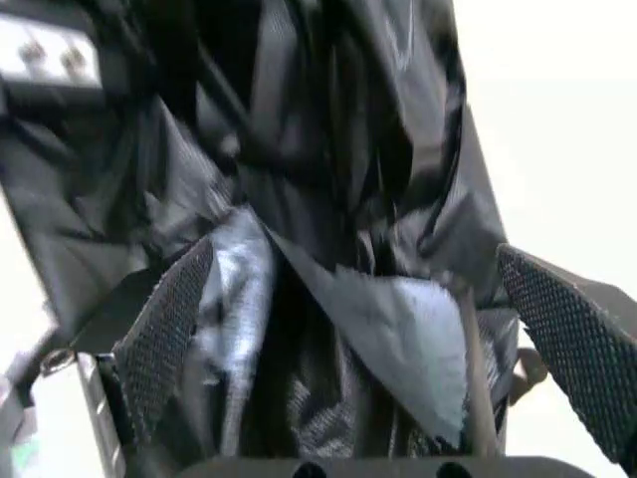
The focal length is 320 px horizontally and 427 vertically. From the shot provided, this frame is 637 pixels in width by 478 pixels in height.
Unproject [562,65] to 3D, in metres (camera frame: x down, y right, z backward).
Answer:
(-0.085, 0.161, -0.207)

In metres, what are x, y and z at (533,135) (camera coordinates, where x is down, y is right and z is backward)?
(-0.054, 0.151, -0.220)

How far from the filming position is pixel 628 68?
0.20m

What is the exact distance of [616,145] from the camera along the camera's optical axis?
0.21 meters

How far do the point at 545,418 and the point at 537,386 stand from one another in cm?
2.5

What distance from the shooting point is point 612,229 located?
0.750 feet

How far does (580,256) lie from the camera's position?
23.7 cm

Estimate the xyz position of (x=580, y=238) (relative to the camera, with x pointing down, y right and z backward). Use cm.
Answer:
(-0.1, 19.5, -23.4)

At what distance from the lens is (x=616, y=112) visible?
0.686 ft

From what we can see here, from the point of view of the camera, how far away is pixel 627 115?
0.21 meters

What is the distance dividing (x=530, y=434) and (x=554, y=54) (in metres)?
0.24

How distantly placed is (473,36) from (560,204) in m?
0.11

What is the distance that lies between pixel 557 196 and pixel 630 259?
0.07 meters

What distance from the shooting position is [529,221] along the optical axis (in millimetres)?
237

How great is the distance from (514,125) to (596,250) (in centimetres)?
9.6

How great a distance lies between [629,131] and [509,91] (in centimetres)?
8.0

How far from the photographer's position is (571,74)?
0.21 m

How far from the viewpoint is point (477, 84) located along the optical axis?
21.8 cm
